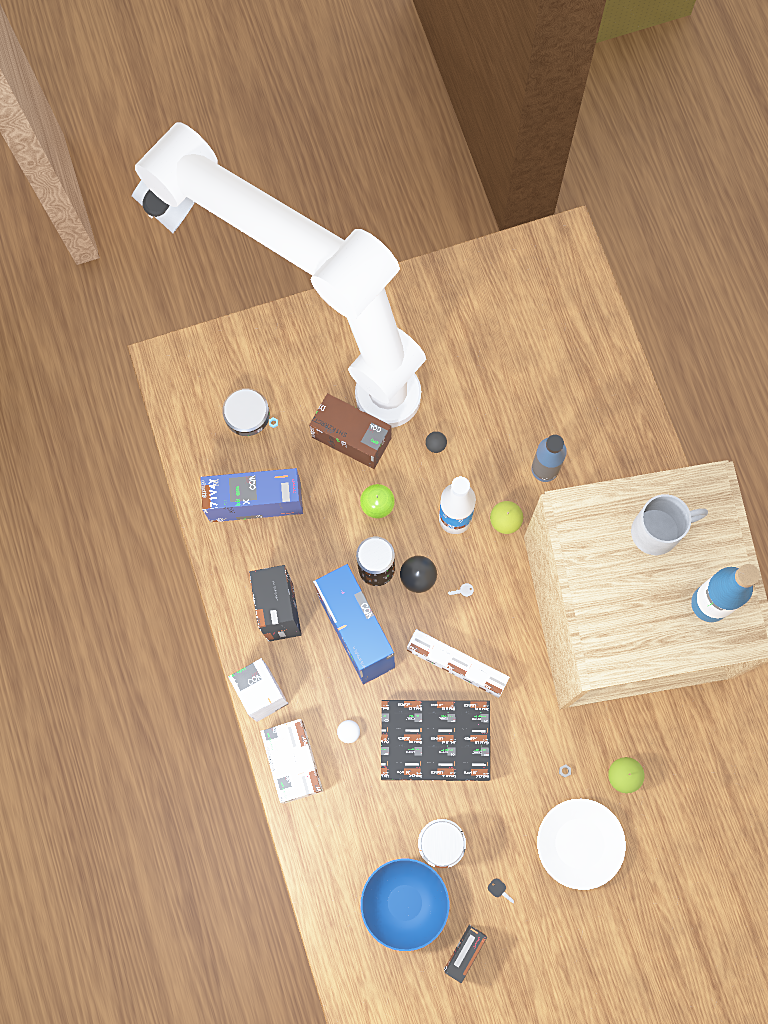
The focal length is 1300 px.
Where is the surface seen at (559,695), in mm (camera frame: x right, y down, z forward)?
(304, 318, 2255)

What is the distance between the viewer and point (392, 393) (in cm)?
223.6

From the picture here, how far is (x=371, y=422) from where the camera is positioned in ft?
7.667

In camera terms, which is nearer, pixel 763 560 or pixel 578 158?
pixel 763 560

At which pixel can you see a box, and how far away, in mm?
[251,495], 2290 mm

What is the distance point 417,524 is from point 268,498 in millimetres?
281

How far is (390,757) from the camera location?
2.226 meters

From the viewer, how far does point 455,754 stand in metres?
2.226

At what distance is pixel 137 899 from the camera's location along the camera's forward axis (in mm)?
3027

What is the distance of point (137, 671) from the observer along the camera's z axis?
3155 mm

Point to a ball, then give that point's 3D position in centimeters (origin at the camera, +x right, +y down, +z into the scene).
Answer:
[436, 442], at (9.6, -12.7, 237.0)

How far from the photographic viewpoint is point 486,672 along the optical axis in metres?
2.258

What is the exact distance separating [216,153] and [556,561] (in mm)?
1919

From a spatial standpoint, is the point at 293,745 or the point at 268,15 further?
the point at 268,15

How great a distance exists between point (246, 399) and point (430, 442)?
34.9 cm

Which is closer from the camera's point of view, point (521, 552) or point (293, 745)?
point (293, 745)

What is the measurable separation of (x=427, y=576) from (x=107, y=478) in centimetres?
126.8

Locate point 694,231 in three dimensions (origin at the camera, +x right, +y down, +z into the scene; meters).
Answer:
(0.814, -0.735, 3.411)

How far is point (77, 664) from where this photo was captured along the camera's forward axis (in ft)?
10.371
